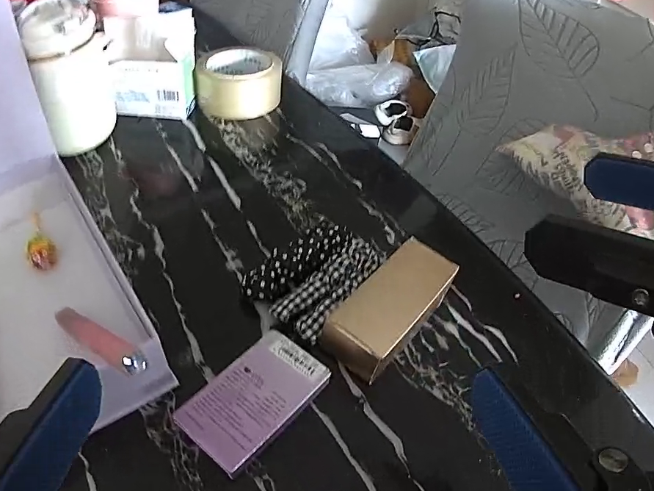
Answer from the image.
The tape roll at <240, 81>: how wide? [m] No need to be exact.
About 0.10 metres, judging by the image.
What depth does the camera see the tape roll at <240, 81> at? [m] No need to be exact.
It's about 0.47 metres away.
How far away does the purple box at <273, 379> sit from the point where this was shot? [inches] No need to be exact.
Looks like 11 inches.
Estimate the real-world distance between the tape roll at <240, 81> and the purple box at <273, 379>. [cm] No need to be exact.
My estimate is 33 centimetres.
